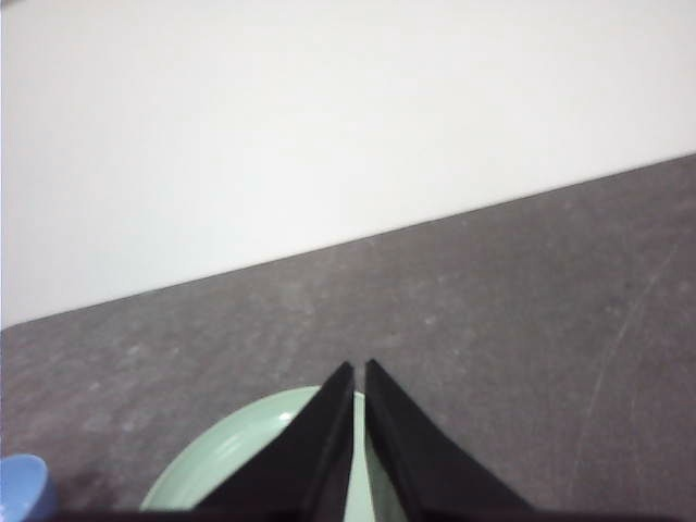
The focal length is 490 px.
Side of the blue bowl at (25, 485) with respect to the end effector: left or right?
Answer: left
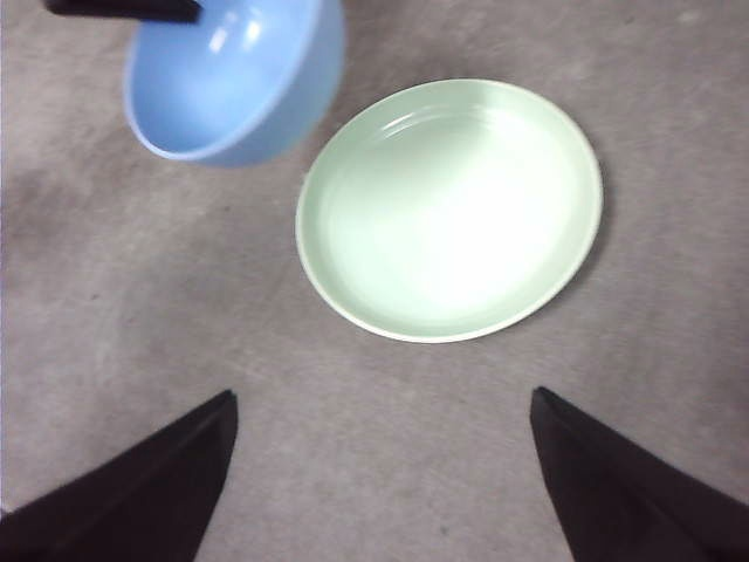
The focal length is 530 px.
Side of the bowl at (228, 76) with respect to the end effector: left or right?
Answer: left
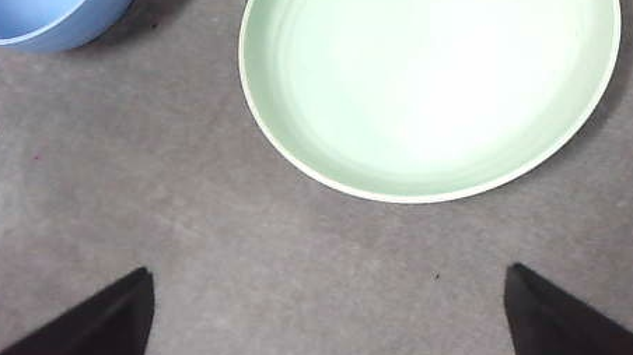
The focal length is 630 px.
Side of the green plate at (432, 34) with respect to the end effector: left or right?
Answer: right
